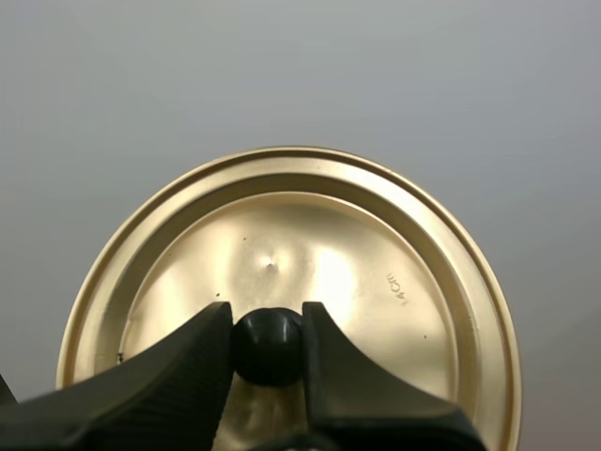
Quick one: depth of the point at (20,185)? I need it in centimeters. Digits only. 39.2
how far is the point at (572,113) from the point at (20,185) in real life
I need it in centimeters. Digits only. 61.9
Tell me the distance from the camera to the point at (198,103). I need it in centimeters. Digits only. 37.7
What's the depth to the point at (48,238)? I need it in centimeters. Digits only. 41.6
